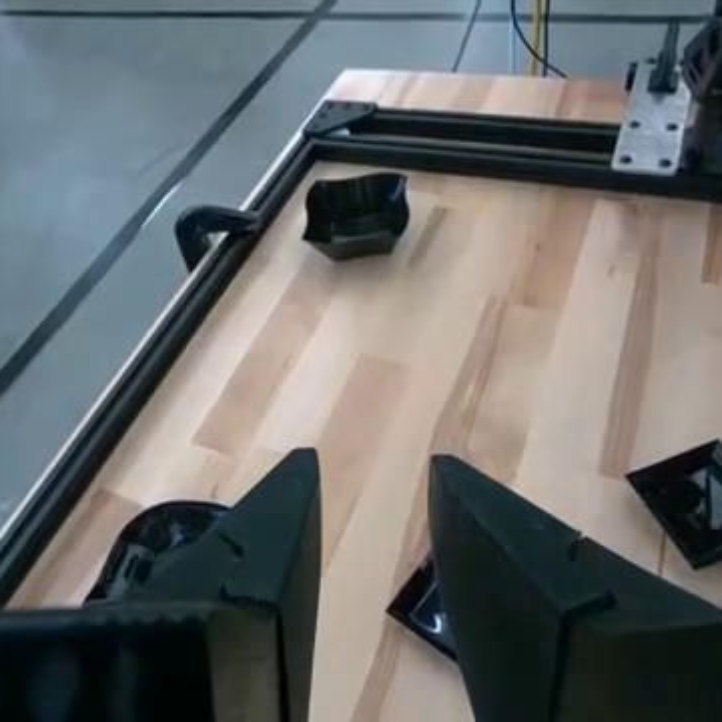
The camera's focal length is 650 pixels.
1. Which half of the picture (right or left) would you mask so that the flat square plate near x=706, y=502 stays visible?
left
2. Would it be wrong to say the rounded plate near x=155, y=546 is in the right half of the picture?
yes
